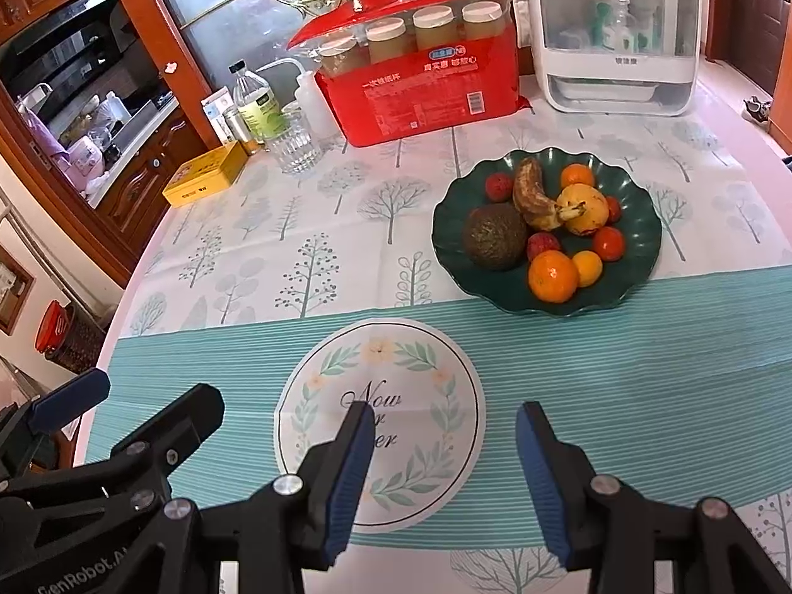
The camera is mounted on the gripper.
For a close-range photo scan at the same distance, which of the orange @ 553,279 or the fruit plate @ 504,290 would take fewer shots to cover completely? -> the orange
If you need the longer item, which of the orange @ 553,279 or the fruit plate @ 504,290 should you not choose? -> the orange
